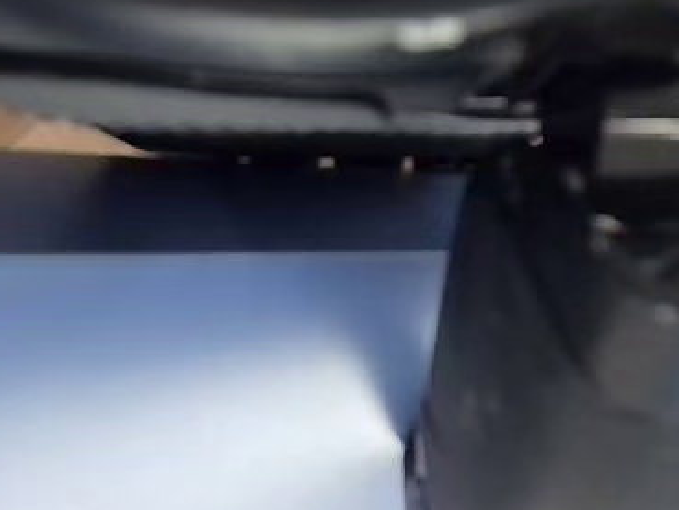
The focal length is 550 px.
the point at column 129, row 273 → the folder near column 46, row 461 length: 3 centimeters
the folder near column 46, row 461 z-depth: 7 centimeters
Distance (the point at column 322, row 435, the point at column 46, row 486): 4 centimeters
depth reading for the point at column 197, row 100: 6 centimeters
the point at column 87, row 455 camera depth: 7 centimeters
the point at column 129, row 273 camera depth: 7 centimeters
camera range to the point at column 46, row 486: 7 centimeters
